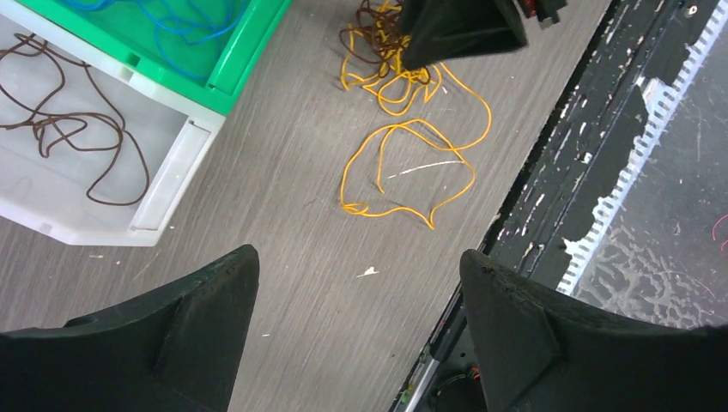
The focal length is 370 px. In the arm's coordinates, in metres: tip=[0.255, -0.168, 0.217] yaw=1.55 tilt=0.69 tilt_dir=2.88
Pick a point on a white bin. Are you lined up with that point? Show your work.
White bin: at (153, 118)
Spot straight below the gripper: (318, 182)
Offset right in the picture ≈ -0.133 m
Offset up in the picture ≈ 0.058 m
Picture right, in the arm's axes = (cos(yaw), sin(yaw)) = (cos(1.55), sin(1.55)) = (0.021, 1.000)
Picture up, in the arm's axes = (-sin(yaw), cos(yaw)) = (-1.000, 0.021)
Move = offset right × picture right + offset up × picture up = -0.133 × (0.021, 1.000) + 0.058 × (-1.000, 0.021) = (-0.061, -0.132) m
New position = tip + move = (0.255, -0.168) + (-0.061, -0.132) = (0.194, -0.300) m
Length of the move = √((-0.061)² + (-0.132)²) = 0.145 m
Lined up (within 0.02 m)? 0.145 ≥ 0.02, so no
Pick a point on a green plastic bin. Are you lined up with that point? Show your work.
Green plastic bin: at (97, 29)
Spot straight below the gripper: (318, 182)
Offset right in the picture ≈ -0.133 m
Offset up in the picture ≈ 0.106 m
Picture right, in the arm's axes = (cos(yaw), sin(yaw)) = (cos(1.55), sin(1.55)) = (0.021, 1.000)
Picture up, in the arm's axes = (-sin(yaw), cos(yaw)) = (-1.000, 0.021)
Move = offset right × picture right + offset up × picture up = -0.133 × (0.021, 1.000) + 0.106 × (-1.000, 0.021) = (-0.109, -0.131) m
New position = tip + move = (0.255, -0.168) + (-0.109, -0.131) = (0.146, -0.299) m
Length of the move = √((-0.109)² + (-0.131)²) = 0.170 m
Lined up (within 0.02 m)? 0.170 ≥ 0.02, so no
